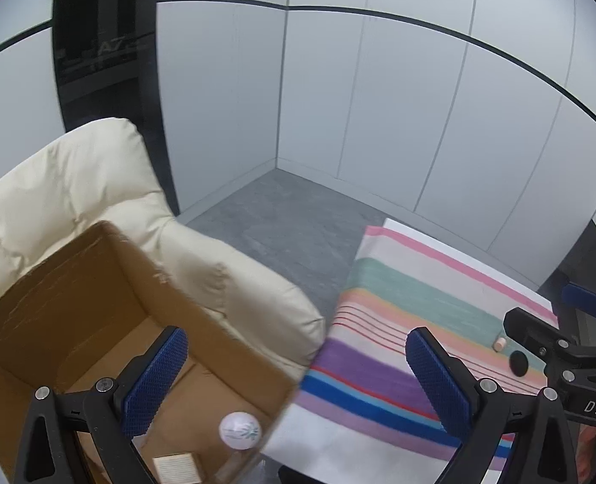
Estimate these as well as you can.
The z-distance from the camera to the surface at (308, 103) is 1.27 m.
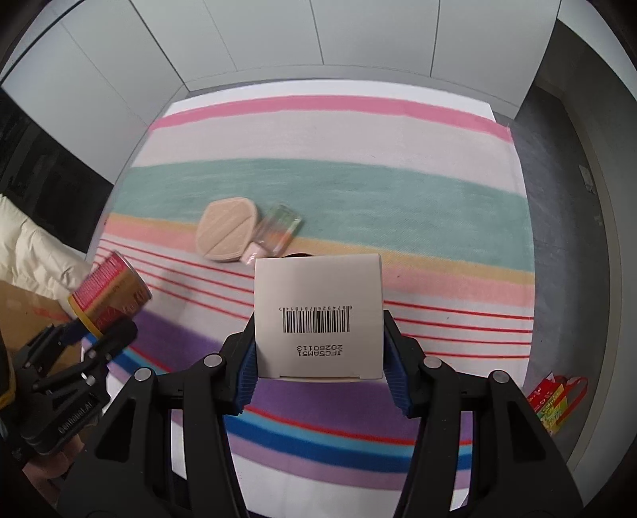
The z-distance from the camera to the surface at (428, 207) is 0.21 m.
